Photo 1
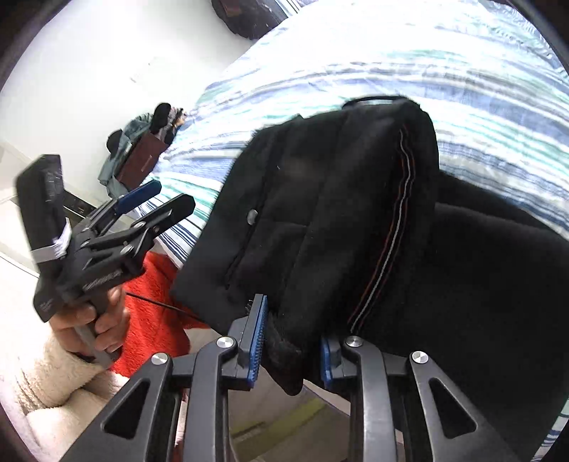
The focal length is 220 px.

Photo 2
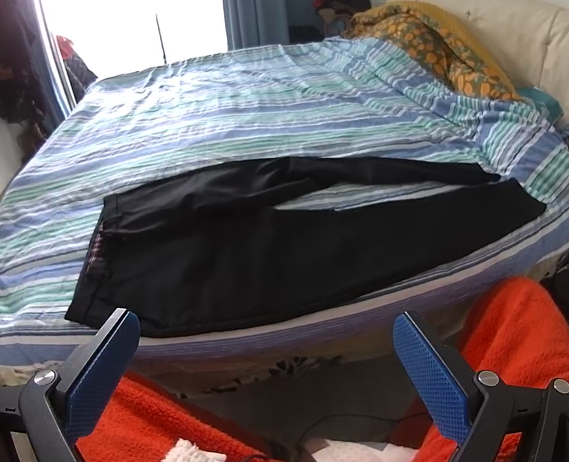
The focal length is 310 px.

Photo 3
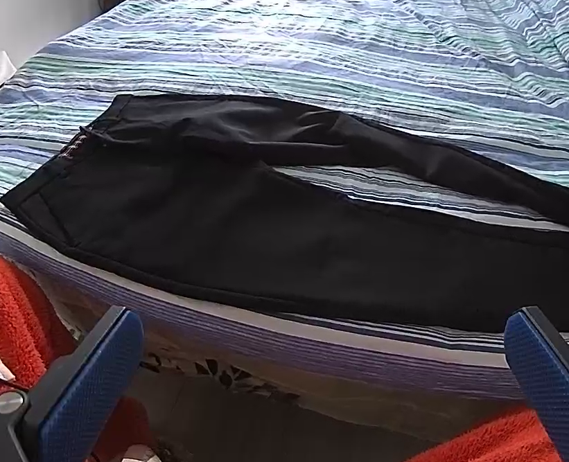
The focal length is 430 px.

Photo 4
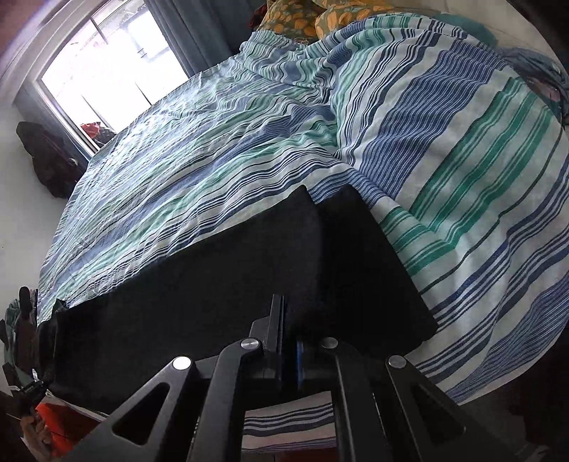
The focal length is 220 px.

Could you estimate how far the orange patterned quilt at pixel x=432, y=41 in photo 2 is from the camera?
Looks like 40 inches.

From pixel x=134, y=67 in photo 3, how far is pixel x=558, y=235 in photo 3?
About 35 inches.

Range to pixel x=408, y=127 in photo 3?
26 inches, roughly.

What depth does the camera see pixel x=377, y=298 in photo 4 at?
About 5 inches from the camera.

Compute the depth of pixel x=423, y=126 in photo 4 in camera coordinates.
Roughly 5 inches.

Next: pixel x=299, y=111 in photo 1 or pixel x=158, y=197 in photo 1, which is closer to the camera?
Pixel x=299, y=111 in photo 1 is in front.

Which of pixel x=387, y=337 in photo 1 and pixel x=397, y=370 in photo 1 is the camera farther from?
The more distant is pixel x=387, y=337 in photo 1.

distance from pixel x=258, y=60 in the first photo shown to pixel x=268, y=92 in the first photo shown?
Just about 15 inches.

